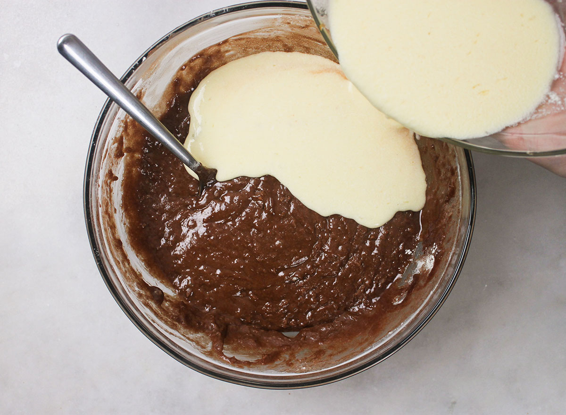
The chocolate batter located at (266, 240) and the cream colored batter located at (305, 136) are 70 mm apart.
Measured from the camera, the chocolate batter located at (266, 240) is 368 mm away.
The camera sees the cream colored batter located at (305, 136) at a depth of 366 mm.
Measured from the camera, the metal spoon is 317 mm away.
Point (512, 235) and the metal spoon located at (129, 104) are 258 mm apart.
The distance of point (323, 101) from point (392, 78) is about 86 mm.
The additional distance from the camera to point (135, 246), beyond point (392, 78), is 94 mm.
